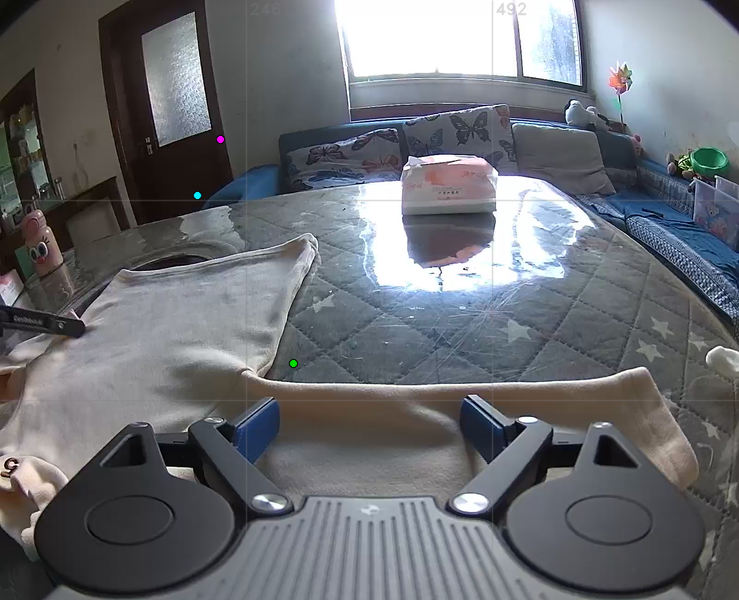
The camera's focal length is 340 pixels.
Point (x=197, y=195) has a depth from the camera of two hundred nine centimetres.
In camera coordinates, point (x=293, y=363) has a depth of twenty-one centimetres.
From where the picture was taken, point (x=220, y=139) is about one hundred seventy-five centimetres away.
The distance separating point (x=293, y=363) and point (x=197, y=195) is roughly two hundred thirty-eight centimetres.
